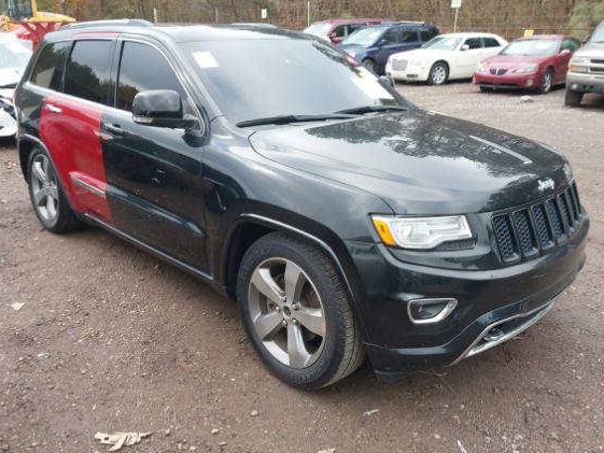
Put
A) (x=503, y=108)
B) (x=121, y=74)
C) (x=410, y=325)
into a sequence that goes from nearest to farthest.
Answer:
(x=410, y=325) → (x=121, y=74) → (x=503, y=108)

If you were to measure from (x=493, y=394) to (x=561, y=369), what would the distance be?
49 cm

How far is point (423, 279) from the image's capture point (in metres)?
2.35

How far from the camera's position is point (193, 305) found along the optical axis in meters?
3.89

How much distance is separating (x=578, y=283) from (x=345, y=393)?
218 centimetres

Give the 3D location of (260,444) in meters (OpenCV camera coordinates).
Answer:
(-0.20, 1.03, 2.62)

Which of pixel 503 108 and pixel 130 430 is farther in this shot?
pixel 503 108

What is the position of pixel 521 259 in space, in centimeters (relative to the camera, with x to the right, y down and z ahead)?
(99, 15, 253)

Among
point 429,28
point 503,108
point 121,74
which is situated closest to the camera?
point 121,74

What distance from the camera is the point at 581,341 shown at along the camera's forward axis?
3362 mm

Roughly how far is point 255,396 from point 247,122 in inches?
59.2

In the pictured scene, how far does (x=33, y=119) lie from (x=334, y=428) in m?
3.78

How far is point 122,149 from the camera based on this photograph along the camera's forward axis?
3733 millimetres

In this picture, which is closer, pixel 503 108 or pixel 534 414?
pixel 534 414

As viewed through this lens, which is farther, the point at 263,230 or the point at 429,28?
the point at 429,28

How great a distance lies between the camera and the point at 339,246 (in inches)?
97.5

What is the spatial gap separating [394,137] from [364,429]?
61.1 inches

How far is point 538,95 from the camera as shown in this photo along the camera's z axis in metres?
13.9

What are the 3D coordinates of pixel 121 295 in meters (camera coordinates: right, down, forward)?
(-1.31, 0.50, 4.06)

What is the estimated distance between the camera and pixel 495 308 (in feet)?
8.11

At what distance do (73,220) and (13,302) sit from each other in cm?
121

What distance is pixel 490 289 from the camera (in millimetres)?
2407

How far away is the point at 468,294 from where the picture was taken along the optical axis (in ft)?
7.81
